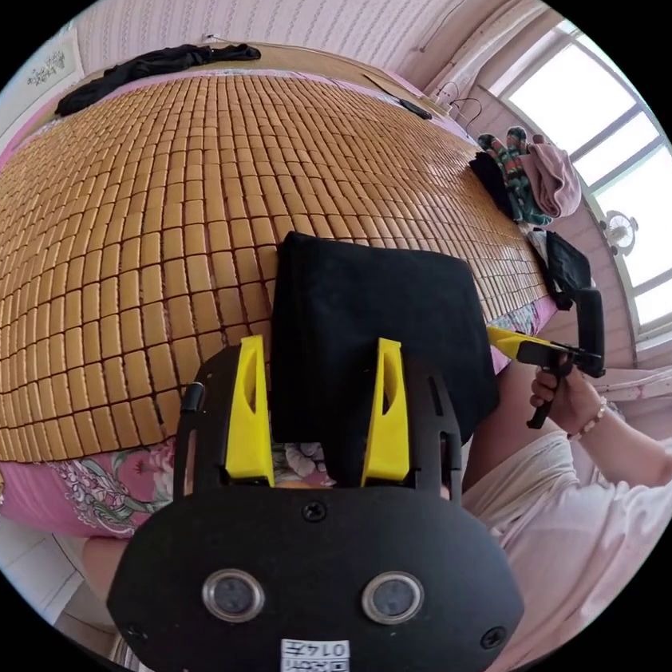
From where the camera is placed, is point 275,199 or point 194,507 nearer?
point 194,507

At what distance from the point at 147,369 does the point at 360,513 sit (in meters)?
0.190

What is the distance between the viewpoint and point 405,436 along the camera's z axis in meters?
0.072

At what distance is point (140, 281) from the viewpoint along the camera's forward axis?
15.5cm

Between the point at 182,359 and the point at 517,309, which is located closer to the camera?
the point at 182,359

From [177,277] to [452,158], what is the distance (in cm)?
79.7

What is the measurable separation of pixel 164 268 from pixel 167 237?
0.122 ft

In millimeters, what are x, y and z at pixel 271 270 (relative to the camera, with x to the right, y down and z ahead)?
(-62, -64, 208)

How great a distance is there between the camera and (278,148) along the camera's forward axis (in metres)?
0.267

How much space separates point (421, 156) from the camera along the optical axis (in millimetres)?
425

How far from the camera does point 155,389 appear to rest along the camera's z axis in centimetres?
14.3

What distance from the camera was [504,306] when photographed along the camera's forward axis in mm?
362

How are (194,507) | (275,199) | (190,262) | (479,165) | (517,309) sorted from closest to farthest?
1. (194,507)
2. (190,262)
3. (275,199)
4. (517,309)
5. (479,165)

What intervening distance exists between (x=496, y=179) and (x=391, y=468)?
0.857 meters

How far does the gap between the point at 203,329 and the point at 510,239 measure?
732 mm

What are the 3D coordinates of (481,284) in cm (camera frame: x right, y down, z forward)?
(25.8, -9.0, 34.5)

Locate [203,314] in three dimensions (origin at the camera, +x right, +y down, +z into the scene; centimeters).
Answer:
(-11.5, -1.9, 17.5)

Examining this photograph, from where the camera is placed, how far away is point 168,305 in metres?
0.163

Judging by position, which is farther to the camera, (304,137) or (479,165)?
(479,165)

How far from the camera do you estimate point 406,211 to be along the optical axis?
12.69 inches

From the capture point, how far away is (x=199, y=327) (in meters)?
0.171

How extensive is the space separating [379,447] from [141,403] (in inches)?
7.32

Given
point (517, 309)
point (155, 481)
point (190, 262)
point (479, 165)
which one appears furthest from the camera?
point (479, 165)
